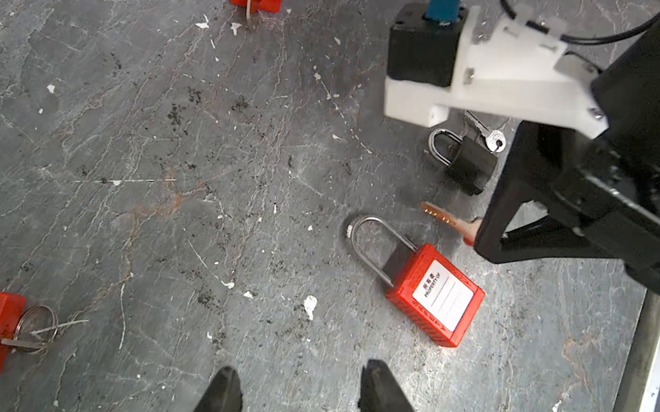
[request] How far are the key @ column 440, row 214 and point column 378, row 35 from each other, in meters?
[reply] 0.145 m
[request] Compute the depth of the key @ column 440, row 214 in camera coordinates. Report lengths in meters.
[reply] 0.283 m
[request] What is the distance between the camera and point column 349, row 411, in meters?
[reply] 0.239 m
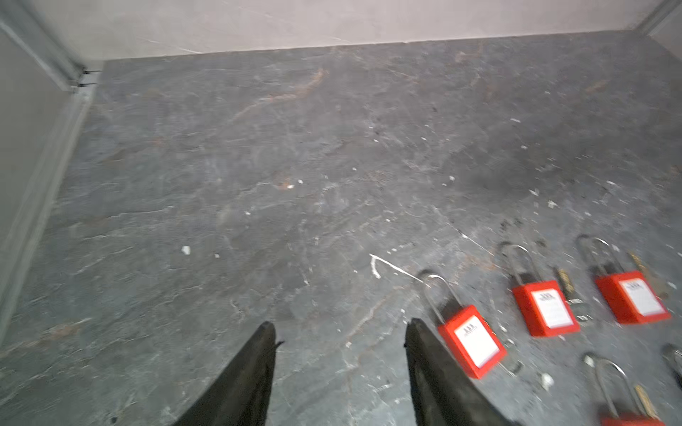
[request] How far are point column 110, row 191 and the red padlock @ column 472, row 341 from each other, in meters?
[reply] 0.418 m
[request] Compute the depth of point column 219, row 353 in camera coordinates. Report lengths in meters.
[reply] 0.218 m
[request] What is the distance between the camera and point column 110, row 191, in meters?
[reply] 0.280 m
